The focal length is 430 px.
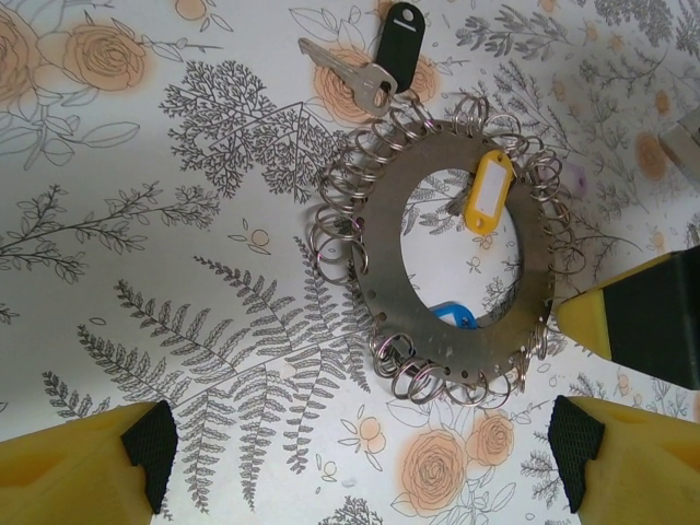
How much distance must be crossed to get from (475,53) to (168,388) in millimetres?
243

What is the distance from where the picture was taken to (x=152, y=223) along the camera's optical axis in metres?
0.164

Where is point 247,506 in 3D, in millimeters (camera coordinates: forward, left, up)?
(168, 42, -97)

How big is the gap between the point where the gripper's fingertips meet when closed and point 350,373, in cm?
10.2

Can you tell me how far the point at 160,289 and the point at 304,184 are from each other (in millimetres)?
76

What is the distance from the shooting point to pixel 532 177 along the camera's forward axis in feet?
0.865

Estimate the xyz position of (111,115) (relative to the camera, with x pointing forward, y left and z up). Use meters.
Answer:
(0.161, 0.093, 0.056)

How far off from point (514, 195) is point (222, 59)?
0.173m

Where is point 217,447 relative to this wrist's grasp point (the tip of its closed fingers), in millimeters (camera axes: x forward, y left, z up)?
(72, 55, -38)

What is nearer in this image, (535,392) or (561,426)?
(561,426)

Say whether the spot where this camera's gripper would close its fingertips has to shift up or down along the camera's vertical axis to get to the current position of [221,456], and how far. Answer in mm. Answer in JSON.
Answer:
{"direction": "down", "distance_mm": 41}

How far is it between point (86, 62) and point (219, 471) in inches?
6.48

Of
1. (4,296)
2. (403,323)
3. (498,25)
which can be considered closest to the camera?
(4,296)

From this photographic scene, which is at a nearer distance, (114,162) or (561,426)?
(561,426)

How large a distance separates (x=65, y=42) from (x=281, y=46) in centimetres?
8.6

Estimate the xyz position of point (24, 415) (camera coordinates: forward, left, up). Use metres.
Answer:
(0.140, 0.109, -0.050)

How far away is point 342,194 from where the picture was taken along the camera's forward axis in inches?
8.00

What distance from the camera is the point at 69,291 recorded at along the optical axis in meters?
0.149

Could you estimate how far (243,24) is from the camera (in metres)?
0.189

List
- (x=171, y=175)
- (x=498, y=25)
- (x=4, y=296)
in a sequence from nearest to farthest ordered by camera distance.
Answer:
(x=4, y=296) → (x=171, y=175) → (x=498, y=25)

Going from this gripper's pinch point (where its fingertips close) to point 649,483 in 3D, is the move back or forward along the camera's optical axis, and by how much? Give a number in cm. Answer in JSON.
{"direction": "back", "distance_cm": 3.0}

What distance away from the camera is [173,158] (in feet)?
0.557

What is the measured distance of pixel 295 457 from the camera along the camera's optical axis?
7.04 inches

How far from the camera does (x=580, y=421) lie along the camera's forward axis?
8.2 cm

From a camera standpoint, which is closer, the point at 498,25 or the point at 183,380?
the point at 183,380

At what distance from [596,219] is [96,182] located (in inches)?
11.54

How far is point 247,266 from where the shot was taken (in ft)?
0.586
